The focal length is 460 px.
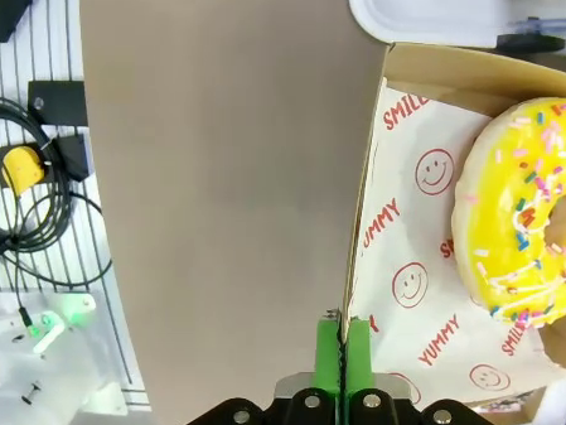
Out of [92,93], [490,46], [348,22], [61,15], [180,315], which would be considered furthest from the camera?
[61,15]

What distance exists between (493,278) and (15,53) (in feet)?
2.096

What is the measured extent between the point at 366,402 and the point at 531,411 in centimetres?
50.0

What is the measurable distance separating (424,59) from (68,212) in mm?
581

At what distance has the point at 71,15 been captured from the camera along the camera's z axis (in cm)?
51.6

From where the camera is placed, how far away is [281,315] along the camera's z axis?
47.0 centimetres

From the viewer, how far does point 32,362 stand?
1.819ft

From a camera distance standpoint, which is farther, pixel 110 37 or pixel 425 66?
pixel 110 37

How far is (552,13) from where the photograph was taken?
0.338 m

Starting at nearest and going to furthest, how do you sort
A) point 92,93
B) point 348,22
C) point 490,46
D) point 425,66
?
point 425,66
point 490,46
point 348,22
point 92,93

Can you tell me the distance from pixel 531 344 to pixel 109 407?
71.8 centimetres

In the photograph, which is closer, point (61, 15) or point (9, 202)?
point (61, 15)

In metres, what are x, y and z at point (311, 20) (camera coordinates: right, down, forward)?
(0.023, -0.169, 0.377)

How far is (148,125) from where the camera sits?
0.415m

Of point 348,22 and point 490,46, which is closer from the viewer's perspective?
point 490,46

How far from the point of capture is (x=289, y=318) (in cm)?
47.0

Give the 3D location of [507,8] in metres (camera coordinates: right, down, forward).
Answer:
(0.196, -0.185, 0.345)

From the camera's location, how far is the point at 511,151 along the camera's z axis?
12.9 cm

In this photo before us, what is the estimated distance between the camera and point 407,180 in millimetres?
148

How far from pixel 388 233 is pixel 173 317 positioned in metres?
0.377

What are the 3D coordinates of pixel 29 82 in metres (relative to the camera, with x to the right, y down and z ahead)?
(-0.341, -0.176, 0.532)

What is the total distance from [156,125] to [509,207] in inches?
13.79

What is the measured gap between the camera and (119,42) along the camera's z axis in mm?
391
